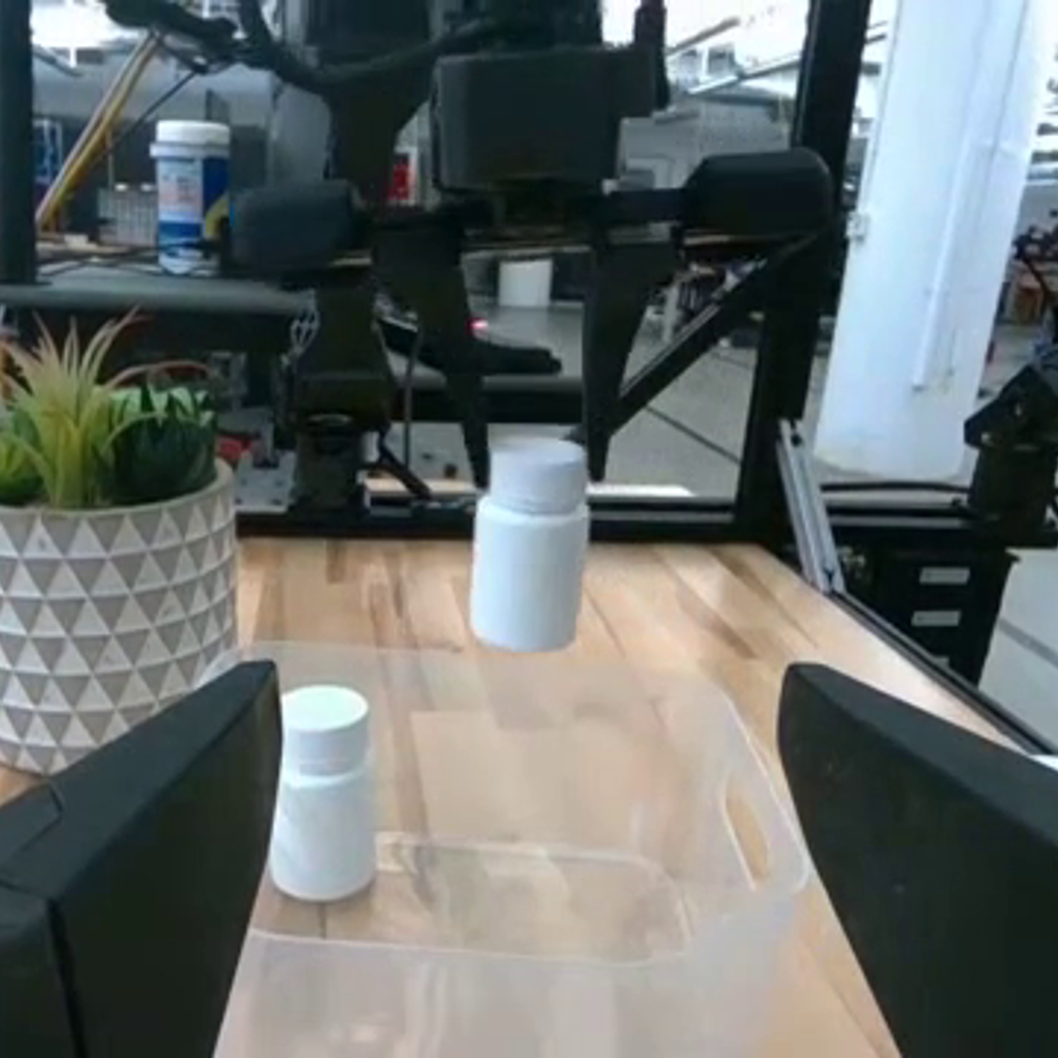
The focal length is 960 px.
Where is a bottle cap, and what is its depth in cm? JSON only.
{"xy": [327, 709], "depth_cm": 35.5}
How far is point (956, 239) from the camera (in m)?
3.33
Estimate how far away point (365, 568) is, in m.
0.72
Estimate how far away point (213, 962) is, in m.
0.08
